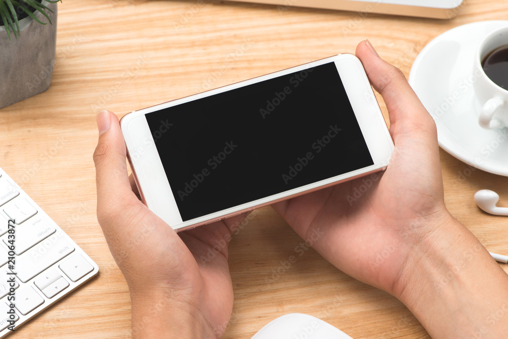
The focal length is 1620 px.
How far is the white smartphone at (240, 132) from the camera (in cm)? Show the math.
Edges: (134, 177), (379, 107)
True span parallel to the image plane ≈ 15.6 cm
Span in the image = √((379 − 134)² + (177 − 107)²) = 255 px
Depth = focal length × true span ÷ span in the image = 1620 × 15.6 ÷ 255 = 99.1 cm
